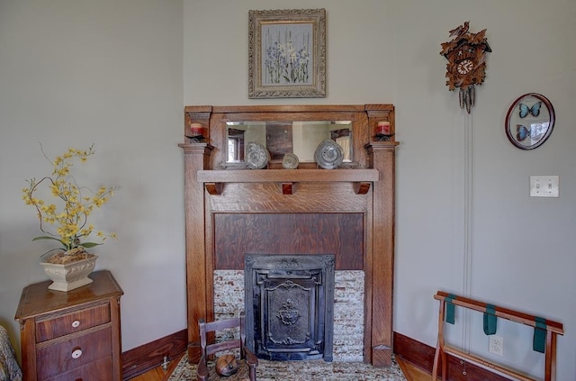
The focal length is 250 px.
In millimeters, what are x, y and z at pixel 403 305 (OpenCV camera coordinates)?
(957, 954, 2064)

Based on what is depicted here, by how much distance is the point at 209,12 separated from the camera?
6.91ft

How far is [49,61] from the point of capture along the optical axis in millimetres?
1581

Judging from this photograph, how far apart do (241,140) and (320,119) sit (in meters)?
0.68

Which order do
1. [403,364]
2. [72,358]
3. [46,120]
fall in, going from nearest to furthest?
[72,358] → [46,120] → [403,364]

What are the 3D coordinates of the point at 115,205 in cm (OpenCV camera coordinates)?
(-126, 11, 183)

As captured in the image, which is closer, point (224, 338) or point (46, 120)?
point (46, 120)

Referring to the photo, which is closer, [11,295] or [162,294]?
[11,295]

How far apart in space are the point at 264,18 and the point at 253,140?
3.37 ft

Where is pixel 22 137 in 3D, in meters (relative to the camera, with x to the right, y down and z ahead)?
(-1.60, -0.32, 1.51)

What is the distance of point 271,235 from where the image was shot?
6.76ft

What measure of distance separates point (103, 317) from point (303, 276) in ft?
4.30

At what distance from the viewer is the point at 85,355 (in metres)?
1.31

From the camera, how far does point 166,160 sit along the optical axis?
80.4 inches

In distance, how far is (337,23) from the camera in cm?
208

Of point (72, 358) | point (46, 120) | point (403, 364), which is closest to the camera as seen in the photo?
point (72, 358)

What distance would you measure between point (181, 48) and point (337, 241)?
2.09 metres

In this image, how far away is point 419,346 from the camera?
6.48 feet

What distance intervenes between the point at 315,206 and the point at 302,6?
167 centimetres

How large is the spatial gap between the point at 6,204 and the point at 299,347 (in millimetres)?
2188

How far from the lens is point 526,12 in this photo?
154 centimetres

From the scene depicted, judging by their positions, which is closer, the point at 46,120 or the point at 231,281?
the point at 46,120

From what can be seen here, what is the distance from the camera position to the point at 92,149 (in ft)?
5.69
